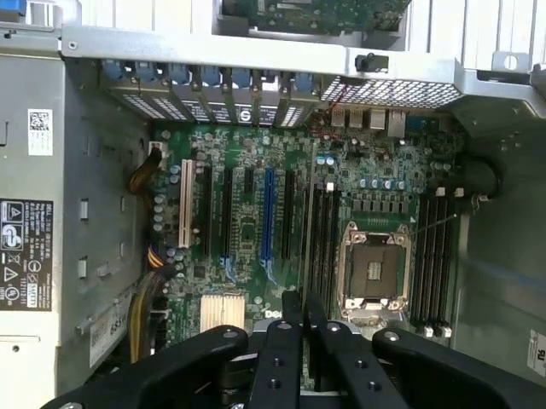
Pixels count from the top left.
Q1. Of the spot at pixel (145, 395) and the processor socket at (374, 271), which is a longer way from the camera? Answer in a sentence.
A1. In terms of distance to the camera, between the spot at pixel (145, 395) and the processor socket at (374, 271) the larger belongs to the processor socket at (374, 271).

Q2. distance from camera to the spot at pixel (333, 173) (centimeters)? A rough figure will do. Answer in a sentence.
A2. Along the camera's viewing axis, the spot at pixel (333, 173) is 35 centimeters out.

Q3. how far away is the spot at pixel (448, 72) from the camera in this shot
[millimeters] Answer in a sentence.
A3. The spot at pixel (448, 72) lies at roughly 197 millimeters from the camera.

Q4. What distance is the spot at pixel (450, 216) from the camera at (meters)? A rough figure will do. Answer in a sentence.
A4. The distance between the lens and the spot at pixel (450, 216) is 0.35 meters.

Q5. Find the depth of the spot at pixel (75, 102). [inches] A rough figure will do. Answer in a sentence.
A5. Measured from the camera, the spot at pixel (75, 102) is 8 inches away.

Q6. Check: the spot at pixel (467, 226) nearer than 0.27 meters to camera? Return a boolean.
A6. False

